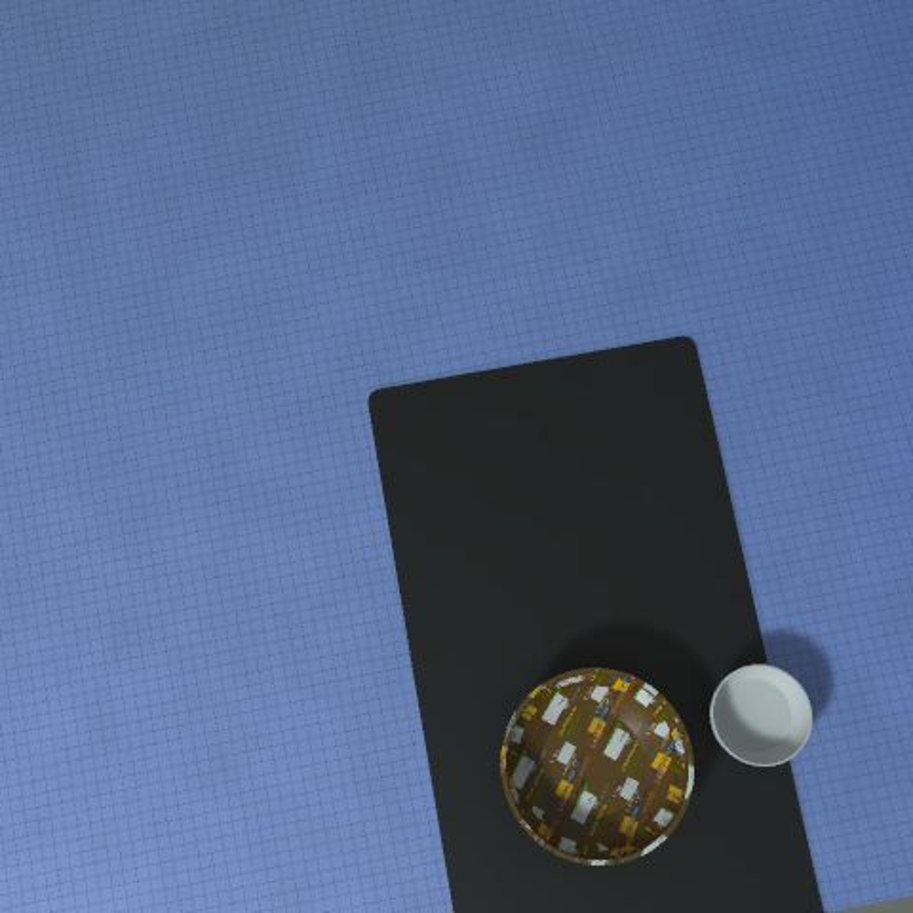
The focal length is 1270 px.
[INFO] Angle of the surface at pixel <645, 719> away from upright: 50 degrees
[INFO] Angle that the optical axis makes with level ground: 79 degrees
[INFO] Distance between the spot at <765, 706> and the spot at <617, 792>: 148 millimetres
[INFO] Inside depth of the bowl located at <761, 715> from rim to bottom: 25 millimetres
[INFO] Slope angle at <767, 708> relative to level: 0 degrees
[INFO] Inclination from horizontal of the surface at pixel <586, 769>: 0 degrees
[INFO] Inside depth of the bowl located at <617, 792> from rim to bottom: 37 millimetres
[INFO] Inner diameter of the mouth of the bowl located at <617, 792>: 151 millimetres
